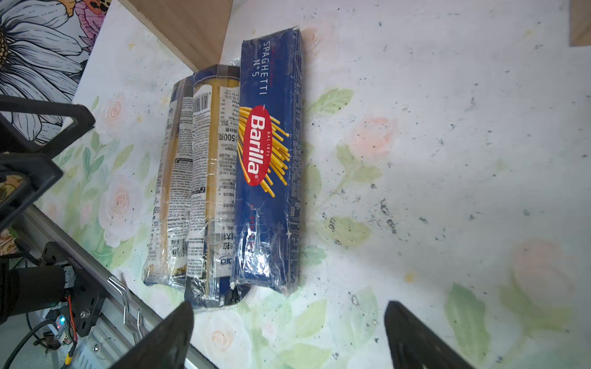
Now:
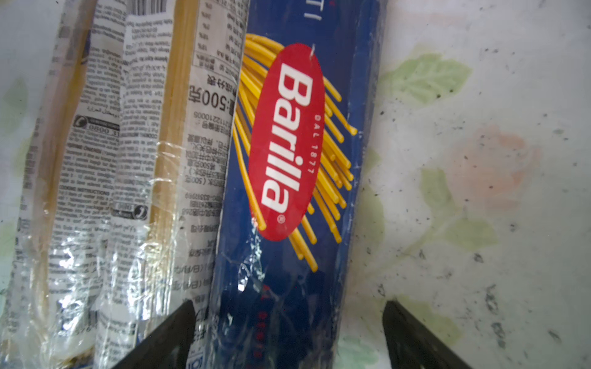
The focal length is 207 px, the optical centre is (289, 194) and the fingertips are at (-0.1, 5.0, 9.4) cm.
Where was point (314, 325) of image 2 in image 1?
[276, 221]
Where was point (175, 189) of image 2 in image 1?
[215, 177]
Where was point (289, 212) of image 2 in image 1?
[259, 173]
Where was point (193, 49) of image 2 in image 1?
[218, 119]
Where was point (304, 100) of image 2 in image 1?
[262, 127]
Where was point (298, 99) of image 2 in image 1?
[259, 127]
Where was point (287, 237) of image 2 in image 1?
[259, 183]
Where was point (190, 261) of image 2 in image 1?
[224, 209]
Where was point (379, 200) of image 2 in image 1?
[317, 168]
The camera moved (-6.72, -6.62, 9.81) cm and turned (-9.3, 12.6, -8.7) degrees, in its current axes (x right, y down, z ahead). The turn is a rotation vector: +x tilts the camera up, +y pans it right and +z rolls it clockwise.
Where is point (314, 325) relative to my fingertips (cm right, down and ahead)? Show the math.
In image 1: (276, 221)
Lens distortion: small
Without the rotation = (276, 221) rotated by (9.3, -12.6, 8.7) degrees = (228, 182)
Shift in y = 182 − 325 = -143 px
Pixels from centre = 182 − 194 = -12 px
Depth = (focal length × move down − pixels from centre × move ahead) ÷ shift = (207 × (-6.62) − (-12) × 9.81) ÷ (-143) = (-1370.34 − (-117.72)) ÷ (-143) = -1252.62 ÷ (-143) = 8.8 cm
Right of the camera ≈ 1.1 cm
Down from the camera ≈ 5.1 cm
From the fingertips = (right, down, depth) − fingertips = (1.1, 5.1, 8.8) − (-0.1, 5.0, 9.4) = (1.2, 0.1, -0.6) cm
Is that point where the fingertips would close? yes
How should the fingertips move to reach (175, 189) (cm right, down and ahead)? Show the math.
In image 1: (215, 177)
Lens distortion: small
Without the rotation = (215, 177) rotated by (9.3, -12.6, 8.7) degrees = (162, 122)
Shift in y = 122 − 189 = -67 px
Pixels from centre = 122 − 194 = -72 px
Depth = (focal length × move down − pixels from centre × move ahead) ÷ shift = (207 × (-6.62) − (-72) × 9.81) ÷ (-67) = (-1370.34 − (-706.32)) ÷ (-67) = -664.02 ÷ (-67) = 9.9 cm
Right of the camera = (x − centre x) × depth ÷ focal length = (175 − 289) × 9.9 ÷ 207 = -5.5 cm
Down from the camera = (y − centre y) × depth ÷ focal length = (189 − 194) × 9.9 ÷ 207 = -0.2 cm
From the fingertips = (right, down, depth) − fingertips = (-5.5, -0.2, 9.9) − (-0.1, 5.0, 9.4) = (-5.4, -5.2, 0.5) cm
Is that point where the fingertips would close? no
